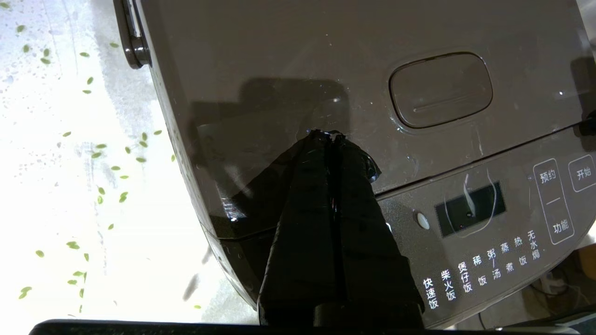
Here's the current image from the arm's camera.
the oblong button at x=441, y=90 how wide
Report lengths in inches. 1.2 in
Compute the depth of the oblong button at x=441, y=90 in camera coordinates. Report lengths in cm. 14.0 cm
